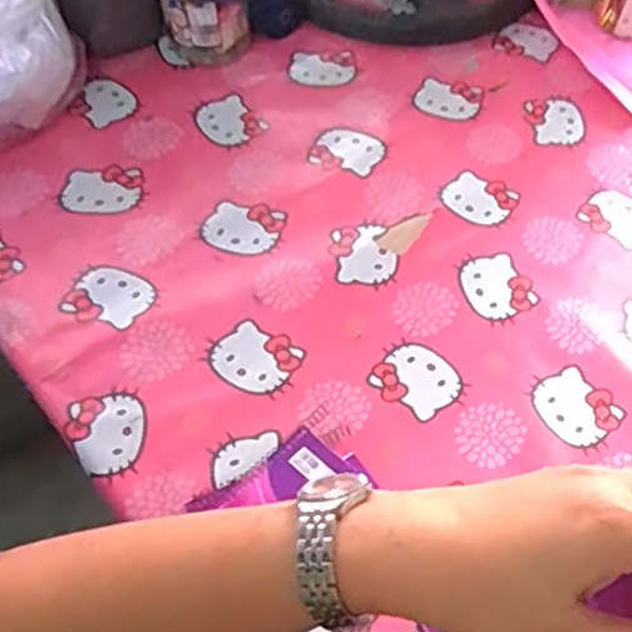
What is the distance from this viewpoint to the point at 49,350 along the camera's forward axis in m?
0.750

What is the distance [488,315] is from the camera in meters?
0.770

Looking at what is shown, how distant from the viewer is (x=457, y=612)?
0.844ft

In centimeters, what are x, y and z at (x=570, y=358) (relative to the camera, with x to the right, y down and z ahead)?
(24.9, 4.3, 73.6)

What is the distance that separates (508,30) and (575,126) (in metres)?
0.178

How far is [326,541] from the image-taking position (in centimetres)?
27.5

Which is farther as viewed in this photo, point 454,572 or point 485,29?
point 485,29

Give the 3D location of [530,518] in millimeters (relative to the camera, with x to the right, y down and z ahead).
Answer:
(76, 71, 259)

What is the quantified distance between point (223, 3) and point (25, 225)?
34.8 centimetres

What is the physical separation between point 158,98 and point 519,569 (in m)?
0.829

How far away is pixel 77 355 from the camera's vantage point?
74.1 centimetres

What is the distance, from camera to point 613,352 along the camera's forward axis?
737 millimetres

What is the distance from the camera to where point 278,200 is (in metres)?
0.865

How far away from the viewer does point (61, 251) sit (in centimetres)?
81.7

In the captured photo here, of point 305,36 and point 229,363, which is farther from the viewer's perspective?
point 305,36

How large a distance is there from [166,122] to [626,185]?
20.83 inches

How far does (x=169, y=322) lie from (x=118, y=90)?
34.8cm

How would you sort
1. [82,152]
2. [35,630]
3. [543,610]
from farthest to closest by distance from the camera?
[82,152], [35,630], [543,610]

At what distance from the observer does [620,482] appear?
27.1cm

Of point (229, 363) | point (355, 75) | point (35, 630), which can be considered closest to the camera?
point (35, 630)

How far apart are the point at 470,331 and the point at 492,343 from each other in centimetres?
2.5

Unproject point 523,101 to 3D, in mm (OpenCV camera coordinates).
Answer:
(254, -254, 962)

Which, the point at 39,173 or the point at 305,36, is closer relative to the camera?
the point at 39,173
